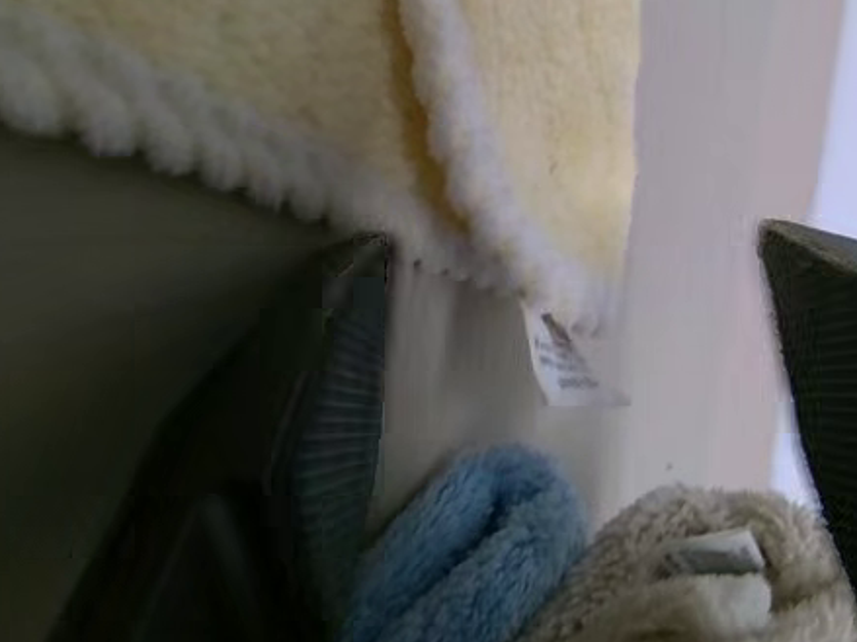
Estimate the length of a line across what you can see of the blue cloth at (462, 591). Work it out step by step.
Actual span: about 2.0 cm
Opposite edges: (389, 526), (515, 638)
Span in the image = sqrt((515 - 389)^2 + (638 - 526)^2) = 169 px
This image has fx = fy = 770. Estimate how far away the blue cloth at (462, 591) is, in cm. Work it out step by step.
Distance from the camera = focal length * actual span / span in the image = 770 * 2.0 / 169 = 9.1 cm
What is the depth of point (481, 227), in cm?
11.1
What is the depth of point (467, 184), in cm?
10.5
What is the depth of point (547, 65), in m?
0.122
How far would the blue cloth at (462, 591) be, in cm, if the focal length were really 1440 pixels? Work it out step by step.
Distance from the camera = focal length * actual span / span in the image = 1440 * 2.0 / 169 = 17.0 cm
